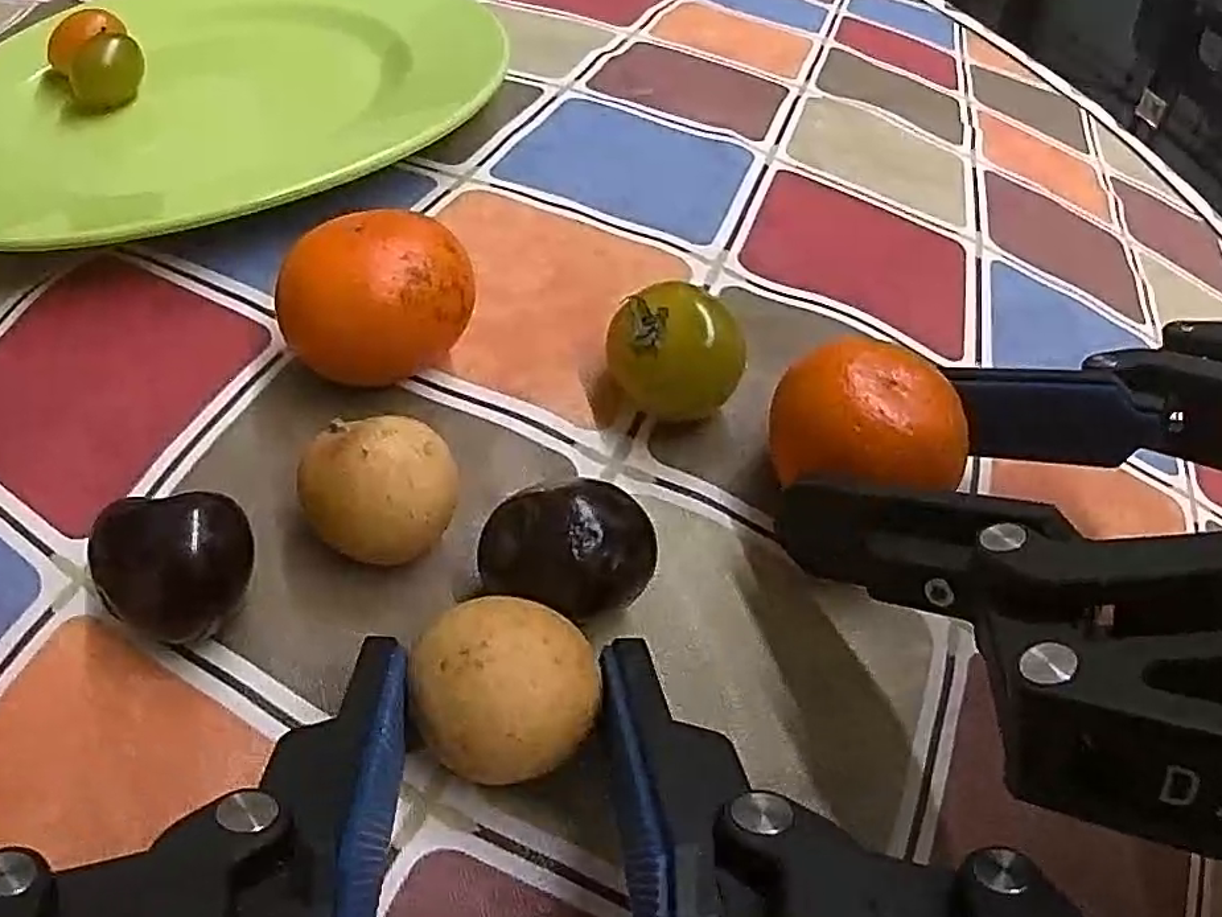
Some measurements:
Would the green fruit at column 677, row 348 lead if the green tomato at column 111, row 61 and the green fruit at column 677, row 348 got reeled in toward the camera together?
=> yes
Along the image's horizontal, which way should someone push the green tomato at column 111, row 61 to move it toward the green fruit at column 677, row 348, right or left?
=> right
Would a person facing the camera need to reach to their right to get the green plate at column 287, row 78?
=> yes
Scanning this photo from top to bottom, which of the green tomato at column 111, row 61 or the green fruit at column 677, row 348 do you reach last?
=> the green fruit
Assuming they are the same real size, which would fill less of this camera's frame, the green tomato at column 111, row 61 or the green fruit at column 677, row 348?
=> the green tomato
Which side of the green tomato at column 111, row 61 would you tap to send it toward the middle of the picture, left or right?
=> left
